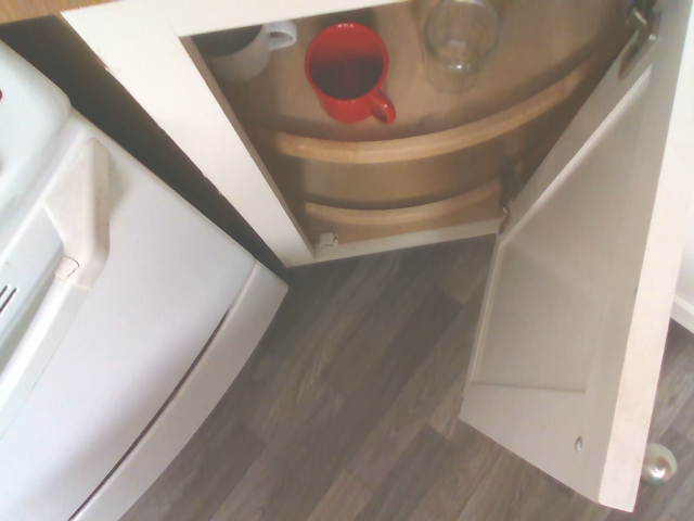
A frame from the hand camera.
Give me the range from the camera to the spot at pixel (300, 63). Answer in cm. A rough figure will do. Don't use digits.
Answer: seventy-seven centimetres
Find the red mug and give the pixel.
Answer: (347, 71)
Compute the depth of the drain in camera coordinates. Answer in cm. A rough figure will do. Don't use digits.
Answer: not found
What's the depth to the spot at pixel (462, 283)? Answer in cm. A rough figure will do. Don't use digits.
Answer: one hundred sixteen centimetres
